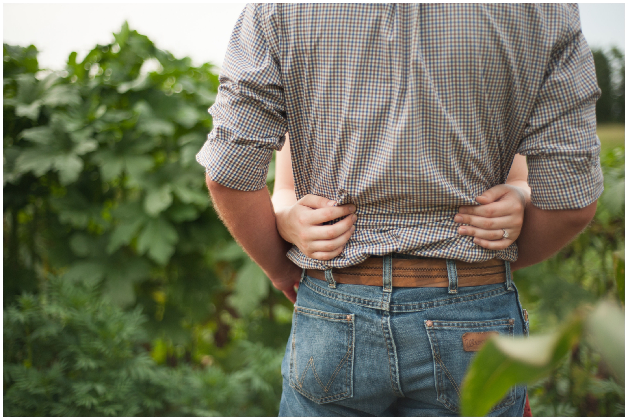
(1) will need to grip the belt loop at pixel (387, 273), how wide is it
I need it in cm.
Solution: 1.5 cm
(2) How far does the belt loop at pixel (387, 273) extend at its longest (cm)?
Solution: 5.5 cm
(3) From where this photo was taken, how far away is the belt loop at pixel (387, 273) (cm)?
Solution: 85.6 cm
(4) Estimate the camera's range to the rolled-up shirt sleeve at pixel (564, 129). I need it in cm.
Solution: 81.5 cm
